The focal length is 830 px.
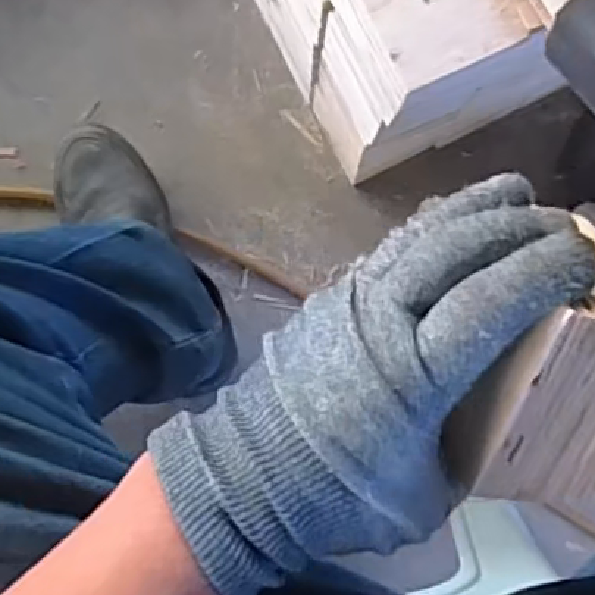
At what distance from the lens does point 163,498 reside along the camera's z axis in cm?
31.3

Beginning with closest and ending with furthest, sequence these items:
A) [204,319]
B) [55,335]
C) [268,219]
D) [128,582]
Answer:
[128,582] → [55,335] → [204,319] → [268,219]

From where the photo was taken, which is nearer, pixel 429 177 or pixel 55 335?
pixel 55 335

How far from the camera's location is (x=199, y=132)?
829 millimetres

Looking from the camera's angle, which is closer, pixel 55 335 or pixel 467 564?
pixel 55 335

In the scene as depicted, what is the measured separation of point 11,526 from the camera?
1.159 ft

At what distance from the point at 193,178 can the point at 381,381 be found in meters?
0.565

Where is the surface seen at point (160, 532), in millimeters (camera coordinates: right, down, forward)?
(-49, 84, 308)

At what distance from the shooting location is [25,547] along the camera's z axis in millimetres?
352

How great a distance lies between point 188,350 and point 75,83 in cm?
35.2

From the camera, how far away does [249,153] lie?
2.702 feet

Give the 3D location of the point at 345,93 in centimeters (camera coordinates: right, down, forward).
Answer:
(3.9, -16.5, 66.3)

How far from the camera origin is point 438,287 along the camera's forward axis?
298 millimetres

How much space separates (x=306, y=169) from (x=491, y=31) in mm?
317

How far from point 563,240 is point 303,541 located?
5.66 inches

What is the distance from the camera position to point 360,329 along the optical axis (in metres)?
0.303

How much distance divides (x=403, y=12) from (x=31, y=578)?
1.281ft

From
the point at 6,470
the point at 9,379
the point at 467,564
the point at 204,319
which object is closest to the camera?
the point at 6,470

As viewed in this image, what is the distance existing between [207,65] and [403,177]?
9.06 inches

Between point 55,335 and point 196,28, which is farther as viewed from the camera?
point 196,28

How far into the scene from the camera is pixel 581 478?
13.40 inches

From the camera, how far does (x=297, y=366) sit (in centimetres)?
31.7

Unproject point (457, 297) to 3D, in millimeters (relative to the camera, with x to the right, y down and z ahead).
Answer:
(55, 0, 290)
